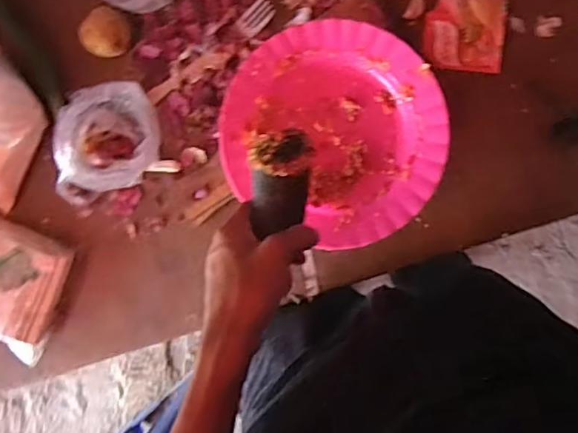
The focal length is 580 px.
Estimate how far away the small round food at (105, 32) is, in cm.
61.7
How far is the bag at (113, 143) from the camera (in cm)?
57.6
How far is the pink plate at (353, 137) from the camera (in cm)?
58.1
